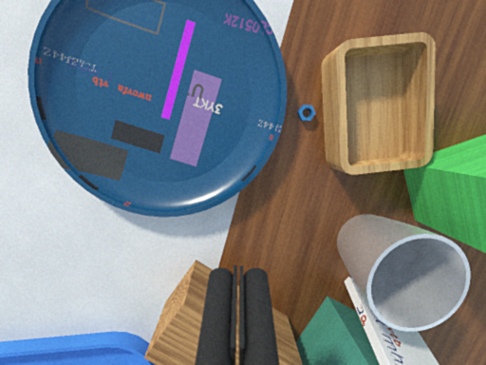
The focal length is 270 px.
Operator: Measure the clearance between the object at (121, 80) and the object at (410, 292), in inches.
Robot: approximately 2.8 inches
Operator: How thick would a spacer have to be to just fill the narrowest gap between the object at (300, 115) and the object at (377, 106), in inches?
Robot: approximately 0.3 inches
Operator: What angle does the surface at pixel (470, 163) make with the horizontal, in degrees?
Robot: approximately 90°
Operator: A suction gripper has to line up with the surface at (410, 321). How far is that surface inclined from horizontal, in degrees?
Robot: approximately 87°
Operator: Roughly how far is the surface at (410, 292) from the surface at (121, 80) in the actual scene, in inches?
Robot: approximately 8.7 inches
